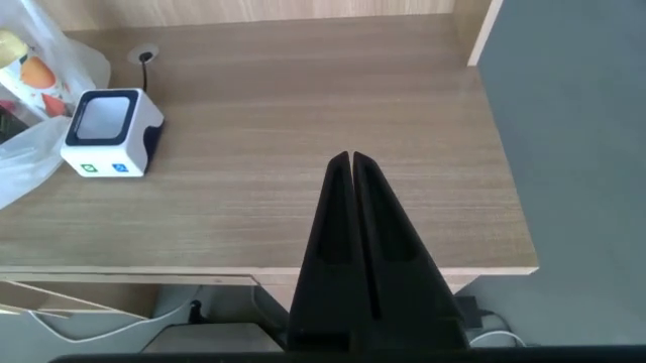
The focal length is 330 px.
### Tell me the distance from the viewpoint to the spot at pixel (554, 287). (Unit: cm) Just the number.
108.5

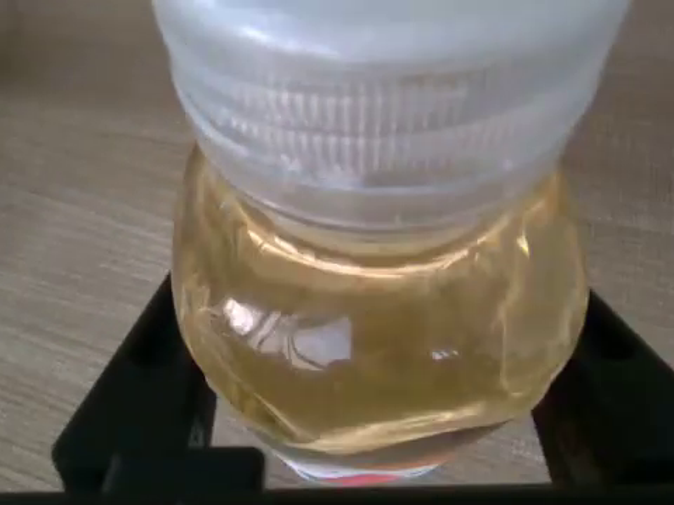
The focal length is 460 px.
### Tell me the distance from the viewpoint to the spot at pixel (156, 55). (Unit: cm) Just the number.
28.8

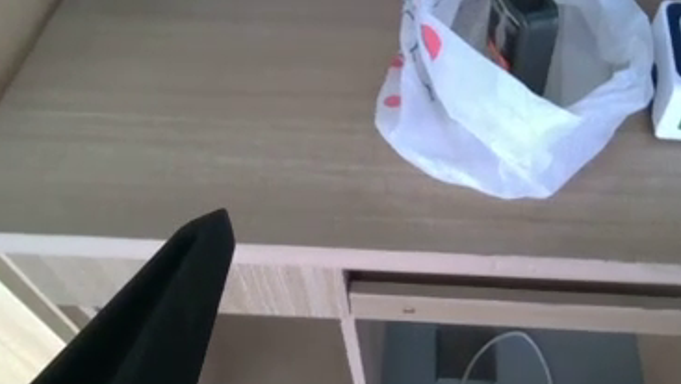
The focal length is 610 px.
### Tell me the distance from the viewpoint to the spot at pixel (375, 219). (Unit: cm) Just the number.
47.5

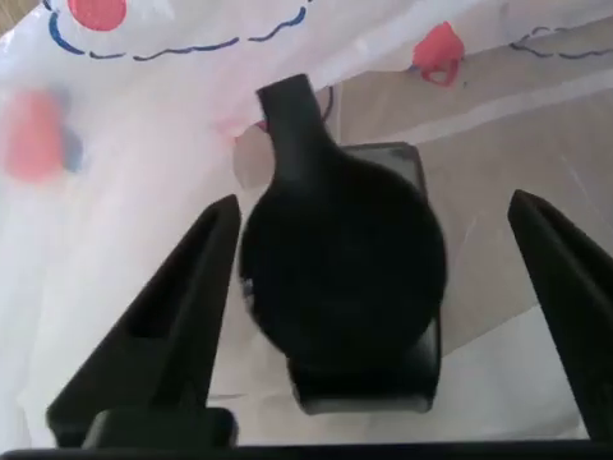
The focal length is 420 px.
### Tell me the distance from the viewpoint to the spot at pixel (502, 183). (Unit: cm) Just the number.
18.1

